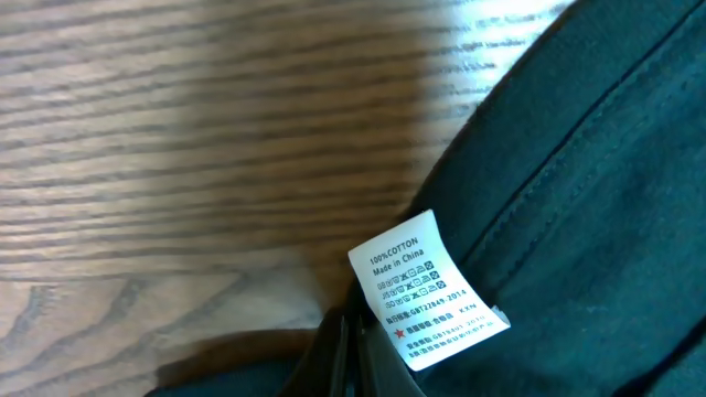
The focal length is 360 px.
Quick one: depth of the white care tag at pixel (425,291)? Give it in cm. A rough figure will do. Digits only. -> 8
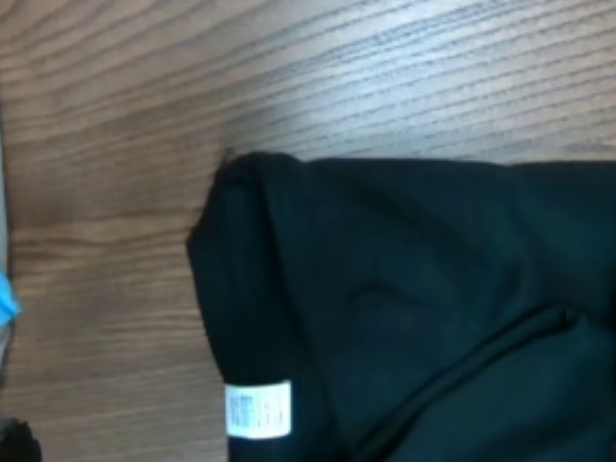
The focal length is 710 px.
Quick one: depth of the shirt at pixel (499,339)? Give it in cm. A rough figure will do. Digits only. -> 34
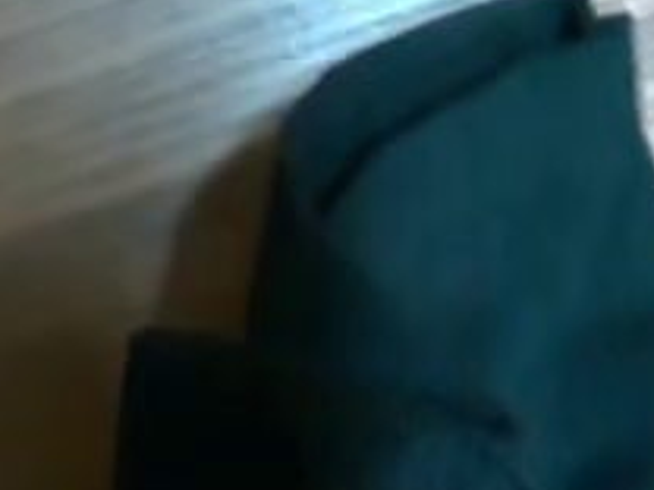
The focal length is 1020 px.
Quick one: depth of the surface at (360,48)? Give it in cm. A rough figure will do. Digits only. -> 17
